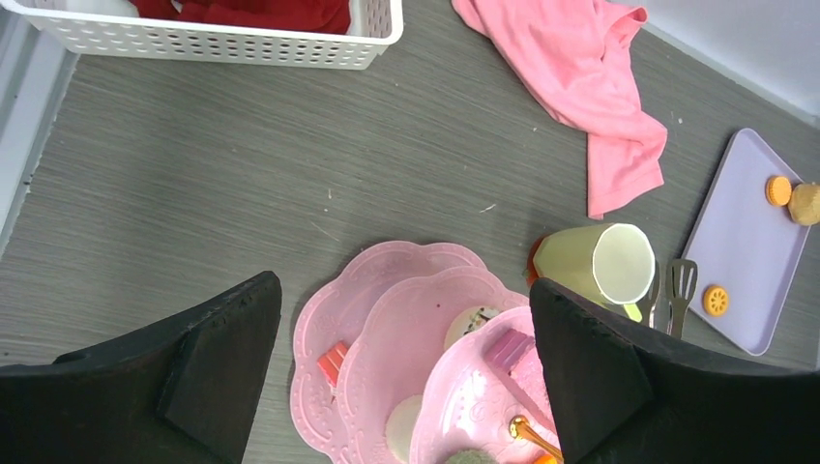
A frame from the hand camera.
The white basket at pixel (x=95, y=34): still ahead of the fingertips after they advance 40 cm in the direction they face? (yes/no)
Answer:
no
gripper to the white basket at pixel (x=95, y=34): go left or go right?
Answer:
left
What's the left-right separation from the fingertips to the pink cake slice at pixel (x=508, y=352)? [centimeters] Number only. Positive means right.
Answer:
5.9
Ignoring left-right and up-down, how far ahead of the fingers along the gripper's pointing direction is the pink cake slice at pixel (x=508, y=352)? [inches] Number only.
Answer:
0.8
